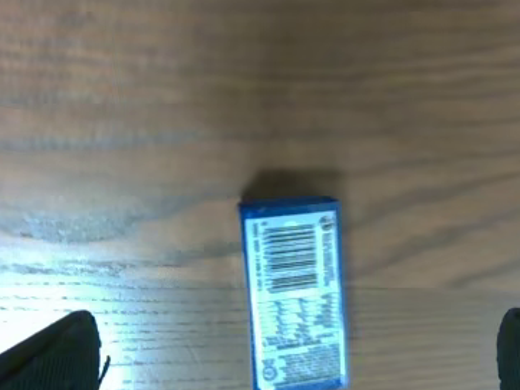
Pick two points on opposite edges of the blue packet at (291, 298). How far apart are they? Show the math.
True size ≈ 3.6 cm
Edge pixels: (249, 302), (342, 294)
Size in the image = √((342 − 249)² + (302 − 294)²) = 93 px
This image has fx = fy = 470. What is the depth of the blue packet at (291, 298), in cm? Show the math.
Distance from the camera = focal length × true size / size in the image = 470 × 3.6 / 93 = 18.2 cm
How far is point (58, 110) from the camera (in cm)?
17.9
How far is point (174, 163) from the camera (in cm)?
18.9
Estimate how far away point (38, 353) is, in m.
0.076
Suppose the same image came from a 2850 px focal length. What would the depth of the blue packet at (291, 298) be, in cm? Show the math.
Distance from the camera = focal length × true size / size in the image = 2850 × 3.6 / 93 = 110.3 cm
